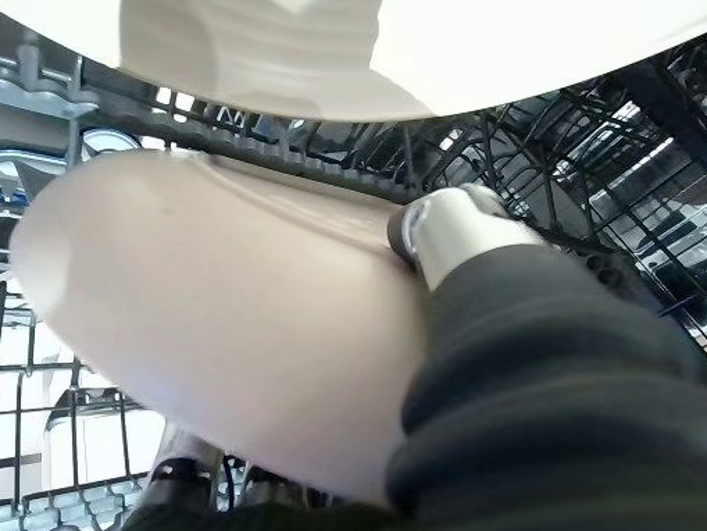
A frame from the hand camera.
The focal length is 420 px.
<question>Check whether the distance from the camera to pixel x=93, y=334 exceeds 20 cm.</question>
<answer>no</answer>
<question>I need to know: is the cream plate @ x=214, y=334 over 4 cm from the camera?</question>
<answer>yes</answer>
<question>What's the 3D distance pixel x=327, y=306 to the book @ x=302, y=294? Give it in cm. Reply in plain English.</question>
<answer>I don't see a book.</answer>
